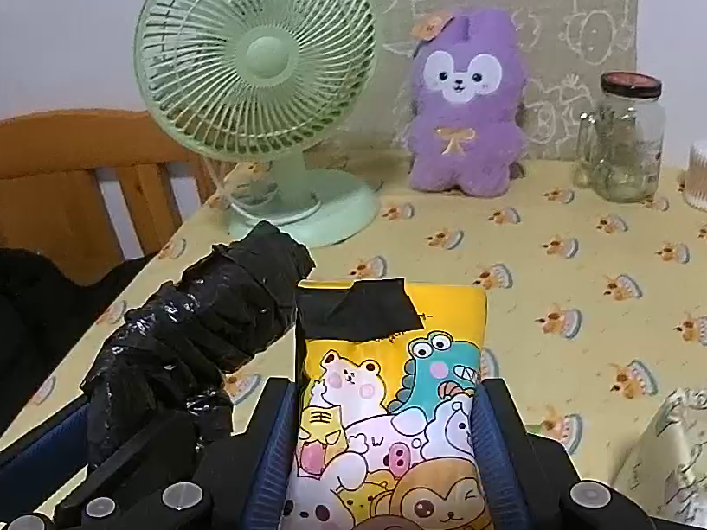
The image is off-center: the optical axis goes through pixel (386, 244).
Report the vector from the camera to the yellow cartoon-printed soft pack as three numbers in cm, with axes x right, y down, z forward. [0.1, 3.5, 11.0]
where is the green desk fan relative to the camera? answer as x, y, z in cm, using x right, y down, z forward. [-10.0, -15.2, 40.0]
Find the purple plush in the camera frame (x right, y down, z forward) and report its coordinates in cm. [8.9, -17.0, 56.8]
